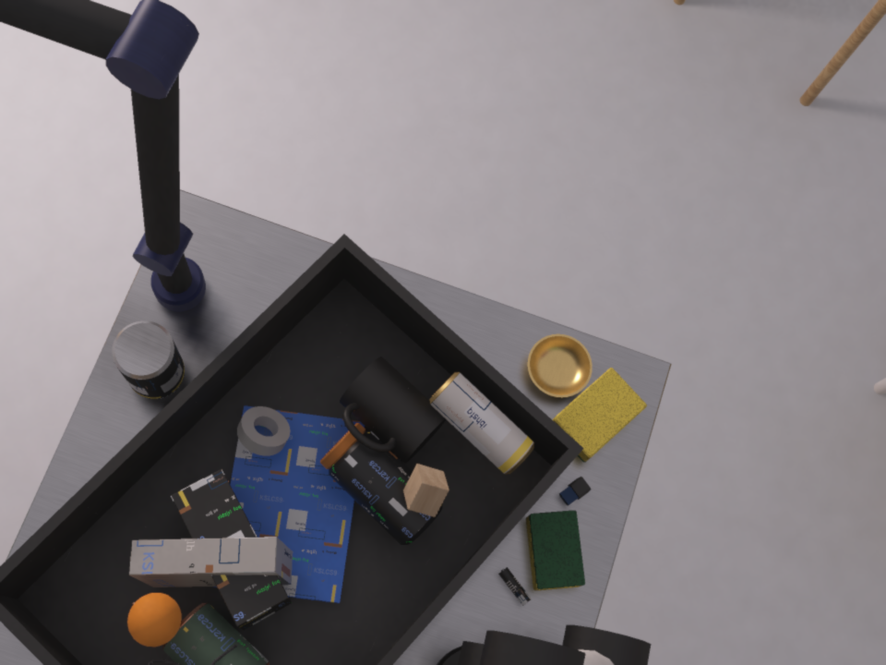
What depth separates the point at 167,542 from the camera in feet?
4.359

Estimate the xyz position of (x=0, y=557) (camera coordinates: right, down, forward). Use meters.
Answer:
(-0.853, 0.433, 2.201)

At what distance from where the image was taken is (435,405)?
1.397m

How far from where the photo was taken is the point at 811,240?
255.0 cm

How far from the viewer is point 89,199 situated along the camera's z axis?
2426mm

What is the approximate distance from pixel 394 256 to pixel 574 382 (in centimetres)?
99.3

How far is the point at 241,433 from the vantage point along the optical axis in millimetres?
1417

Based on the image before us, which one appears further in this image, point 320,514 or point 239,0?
point 239,0

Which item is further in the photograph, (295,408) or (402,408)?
(295,408)

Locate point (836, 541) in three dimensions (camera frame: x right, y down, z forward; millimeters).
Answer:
(812, 431, 2358)

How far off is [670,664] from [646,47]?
1376 millimetres

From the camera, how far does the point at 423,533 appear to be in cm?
145.6

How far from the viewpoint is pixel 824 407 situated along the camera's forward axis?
2.440 m

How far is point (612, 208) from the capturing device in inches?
99.58

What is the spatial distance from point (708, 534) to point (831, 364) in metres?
0.472

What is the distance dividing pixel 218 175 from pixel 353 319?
41.65 inches

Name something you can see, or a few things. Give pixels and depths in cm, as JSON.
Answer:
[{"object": "battery", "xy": [514, 586], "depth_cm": 143.6}, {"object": "can", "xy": [482, 423], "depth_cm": 138.2}]

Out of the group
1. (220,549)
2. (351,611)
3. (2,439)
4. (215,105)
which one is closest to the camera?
(220,549)
